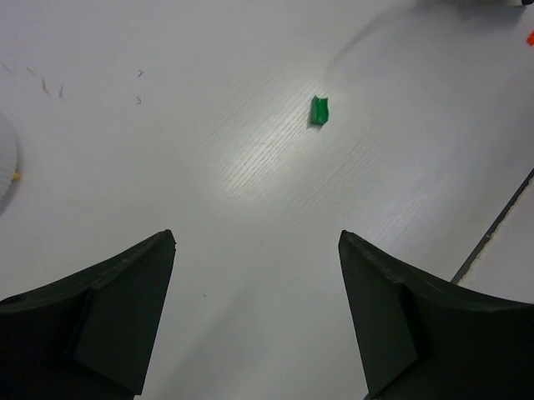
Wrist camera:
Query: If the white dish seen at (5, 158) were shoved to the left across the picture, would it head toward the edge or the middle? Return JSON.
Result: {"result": "the edge"}
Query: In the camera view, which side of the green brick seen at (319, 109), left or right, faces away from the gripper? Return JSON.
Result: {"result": "right"}
